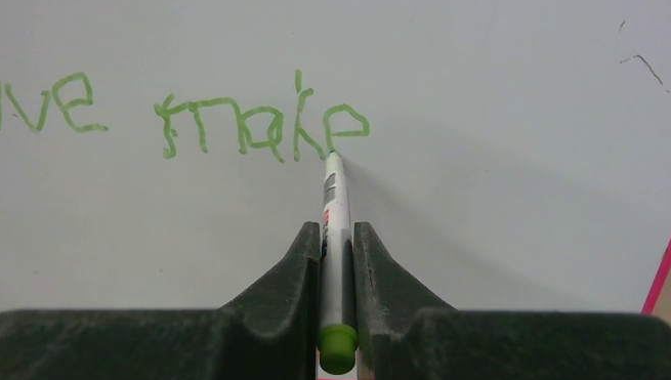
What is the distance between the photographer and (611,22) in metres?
0.185

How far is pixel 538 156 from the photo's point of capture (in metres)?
0.213

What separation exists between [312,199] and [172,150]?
76mm

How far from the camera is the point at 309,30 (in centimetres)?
19.8

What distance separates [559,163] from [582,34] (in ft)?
0.196

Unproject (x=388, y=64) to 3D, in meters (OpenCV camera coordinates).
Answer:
(0.024, -0.057, 0.201)

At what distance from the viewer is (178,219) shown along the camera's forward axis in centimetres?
24.6

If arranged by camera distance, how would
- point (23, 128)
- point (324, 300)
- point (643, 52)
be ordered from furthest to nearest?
point (23, 128)
point (643, 52)
point (324, 300)

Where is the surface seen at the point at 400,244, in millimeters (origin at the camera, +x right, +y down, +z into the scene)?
(35, 29, 241)

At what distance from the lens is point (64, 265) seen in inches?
10.44

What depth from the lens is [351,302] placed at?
4.10 inches

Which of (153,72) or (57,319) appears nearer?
(57,319)

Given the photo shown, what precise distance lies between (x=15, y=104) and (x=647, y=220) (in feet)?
1.068

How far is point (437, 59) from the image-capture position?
198 mm

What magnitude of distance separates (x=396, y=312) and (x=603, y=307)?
226mm

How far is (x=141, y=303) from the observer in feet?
0.897

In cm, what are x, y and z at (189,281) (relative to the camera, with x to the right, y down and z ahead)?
(-8.6, 5.4, 26.4)

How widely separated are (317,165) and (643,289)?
19.2cm

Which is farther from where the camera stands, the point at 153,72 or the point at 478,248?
the point at 478,248

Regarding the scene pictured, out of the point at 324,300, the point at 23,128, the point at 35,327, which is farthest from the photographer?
the point at 23,128

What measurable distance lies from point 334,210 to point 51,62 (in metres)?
0.164

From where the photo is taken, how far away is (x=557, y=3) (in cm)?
18.4

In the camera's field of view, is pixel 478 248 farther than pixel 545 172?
Yes
